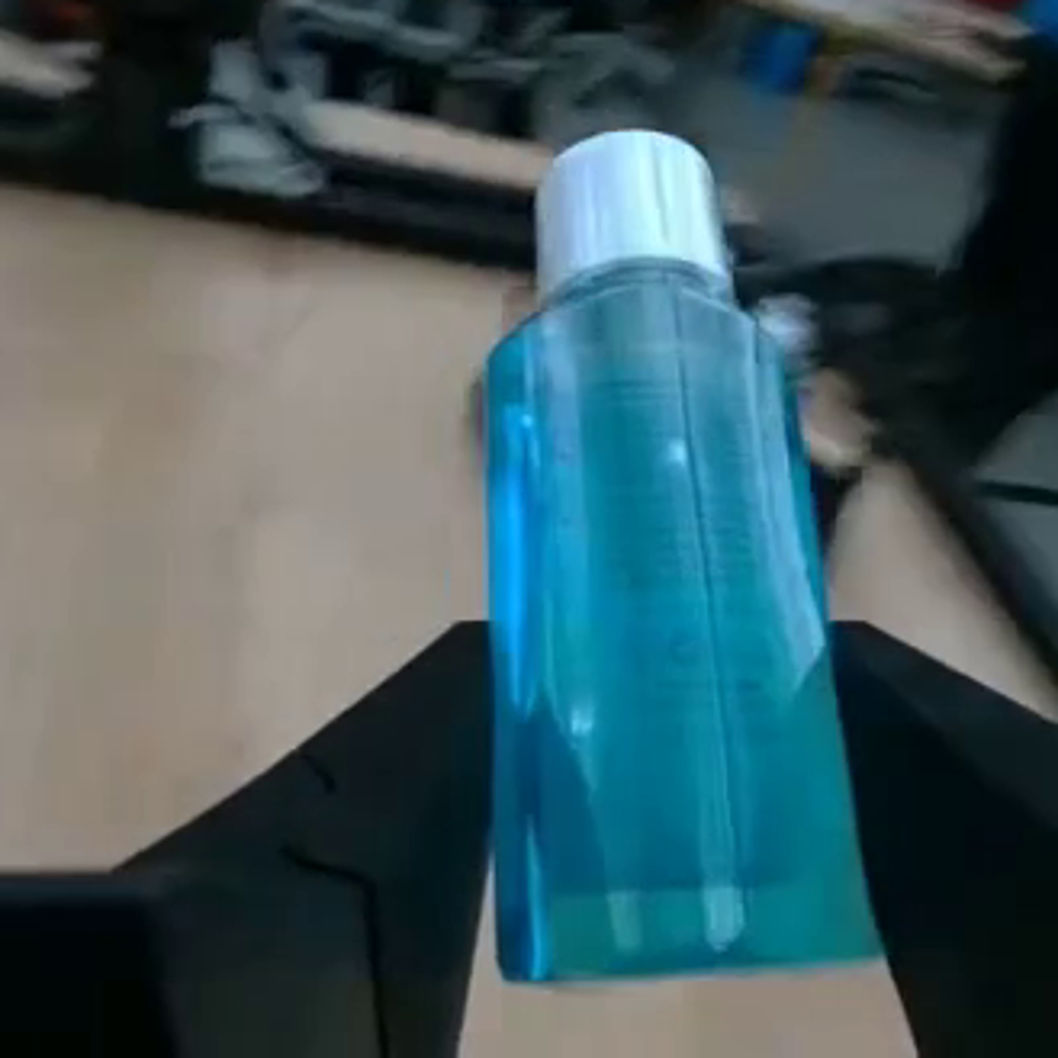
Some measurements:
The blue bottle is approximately 1.3in in width.
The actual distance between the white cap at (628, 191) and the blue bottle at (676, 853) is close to 2.9in.
